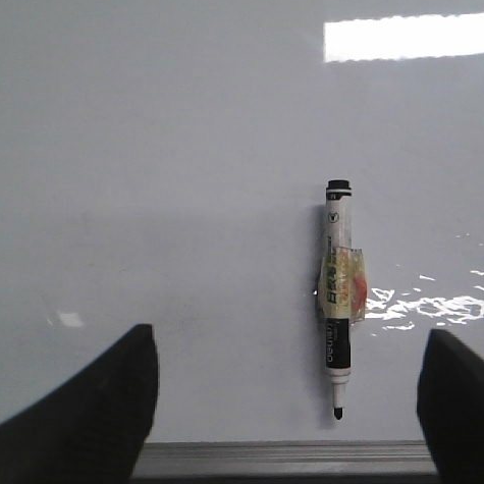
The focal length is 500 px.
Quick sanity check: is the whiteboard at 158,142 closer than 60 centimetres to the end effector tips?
Yep
